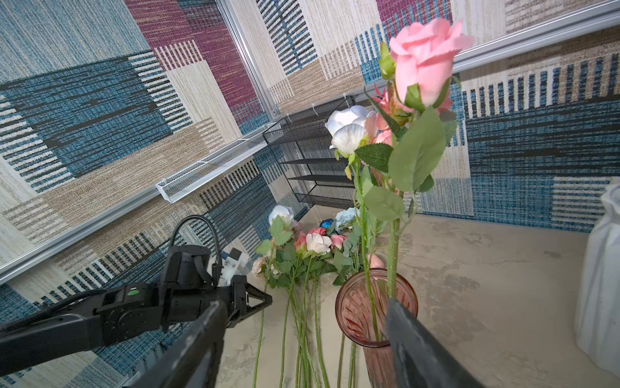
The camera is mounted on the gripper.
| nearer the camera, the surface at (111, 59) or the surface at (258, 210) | surface at (111, 59) |
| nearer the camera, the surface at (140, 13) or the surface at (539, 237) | surface at (539, 237) |
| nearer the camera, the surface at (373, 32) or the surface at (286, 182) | surface at (373, 32) |
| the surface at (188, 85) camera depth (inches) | 28 |
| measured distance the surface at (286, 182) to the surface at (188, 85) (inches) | 20 |
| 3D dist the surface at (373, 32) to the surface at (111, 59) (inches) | 27 |
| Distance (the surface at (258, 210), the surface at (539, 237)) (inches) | 33 |
